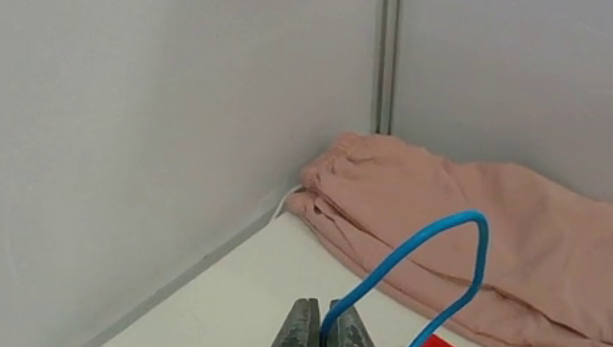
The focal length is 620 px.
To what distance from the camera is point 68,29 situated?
1.836ft

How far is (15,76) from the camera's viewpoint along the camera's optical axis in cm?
53.5

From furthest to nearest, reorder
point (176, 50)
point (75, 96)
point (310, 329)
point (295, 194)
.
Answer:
point (295, 194) → point (176, 50) → point (75, 96) → point (310, 329)

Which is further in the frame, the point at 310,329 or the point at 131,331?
the point at 131,331

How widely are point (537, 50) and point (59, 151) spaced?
614 millimetres

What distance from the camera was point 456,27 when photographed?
0.903 meters

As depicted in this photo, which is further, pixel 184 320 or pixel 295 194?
pixel 295 194

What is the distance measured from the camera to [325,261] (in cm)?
78.3

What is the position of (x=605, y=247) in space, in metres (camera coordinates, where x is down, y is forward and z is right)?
(0.095, 0.774, 0.385)

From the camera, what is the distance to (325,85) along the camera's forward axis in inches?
35.65

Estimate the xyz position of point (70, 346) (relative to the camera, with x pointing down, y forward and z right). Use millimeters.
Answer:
(189, 673, -258)

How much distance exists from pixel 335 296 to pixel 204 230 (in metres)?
0.192

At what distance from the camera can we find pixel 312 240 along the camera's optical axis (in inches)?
32.18

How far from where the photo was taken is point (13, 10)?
0.518 meters

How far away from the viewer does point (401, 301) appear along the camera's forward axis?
713 millimetres

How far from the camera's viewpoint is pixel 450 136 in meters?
0.992

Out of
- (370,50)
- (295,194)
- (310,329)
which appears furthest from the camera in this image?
(370,50)

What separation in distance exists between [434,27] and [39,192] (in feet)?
1.965

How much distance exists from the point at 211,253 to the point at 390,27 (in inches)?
17.22

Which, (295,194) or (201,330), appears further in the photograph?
(295,194)

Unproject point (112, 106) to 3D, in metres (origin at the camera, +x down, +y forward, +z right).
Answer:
(-0.064, 0.625, -0.190)

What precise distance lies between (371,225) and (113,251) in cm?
31.4

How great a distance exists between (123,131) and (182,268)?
21.3 centimetres
